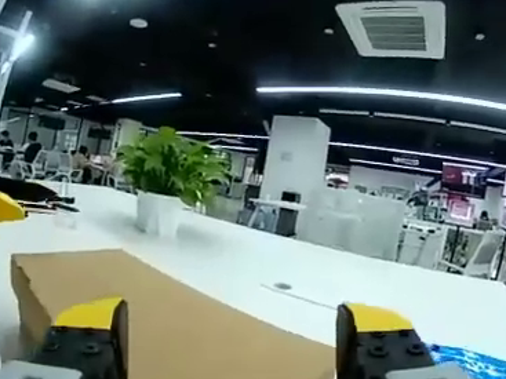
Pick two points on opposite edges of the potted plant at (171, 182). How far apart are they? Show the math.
Real span ~ 26.5 cm
Endpoints: (135, 143), (192, 205)
Span in pixels = sqrt((192 - 135)**2 + (205 - 143)**2) = 84 px
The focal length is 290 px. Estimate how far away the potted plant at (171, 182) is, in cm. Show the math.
Depth = focal length * real span / span in pixels = 290 * 26.5 / 84 = 91.5 cm
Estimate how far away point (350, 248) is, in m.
1.110
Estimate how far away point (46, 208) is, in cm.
83.5
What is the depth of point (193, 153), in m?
0.874
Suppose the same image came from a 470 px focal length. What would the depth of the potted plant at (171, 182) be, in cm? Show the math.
Depth = focal length * real span / span in pixels = 470 * 26.5 / 84 = 148.3 cm
